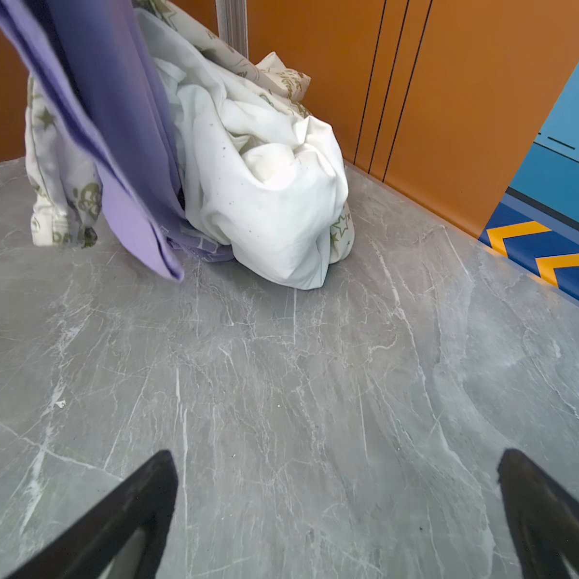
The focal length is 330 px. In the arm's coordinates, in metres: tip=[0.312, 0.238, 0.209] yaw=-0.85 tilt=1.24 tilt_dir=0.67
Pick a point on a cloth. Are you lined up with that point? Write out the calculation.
Cloth: at (263, 173)
Spot straight below the gripper: (297, 556)
Error right in the image ~ -0.057 m
Error up in the image ~ 0.237 m
Image right, in the arm's axes = (cos(yaw), sin(yaw)) = (cos(-0.85), sin(-0.85)) = (0.660, -0.751)
Image up, in the arm's axes = (-sin(yaw), cos(yaw)) = (0.751, 0.660)
Move = error right * image right + error up * image up = -0.057 * (0.660, -0.751) + 0.237 * (0.751, 0.660) = (0.140, 0.199) m
Target = tip + move = (0.312, 0.238) + (0.140, 0.199) = (0.452, 0.437) m
Distance to move = sqrt(0.140**2 + 0.199**2) = 0.243 m
Lined up (within 0.02 m)? 0.243 >= 0.02, so no
